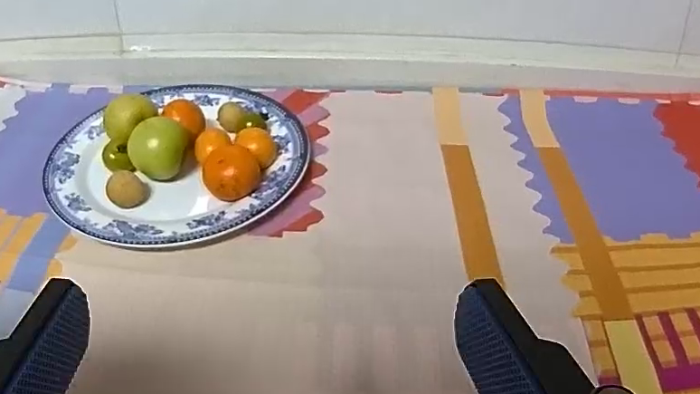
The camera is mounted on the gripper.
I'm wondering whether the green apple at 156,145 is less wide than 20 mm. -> Nope.
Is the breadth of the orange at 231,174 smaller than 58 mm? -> Yep.
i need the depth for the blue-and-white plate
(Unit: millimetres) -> About 399 mm.
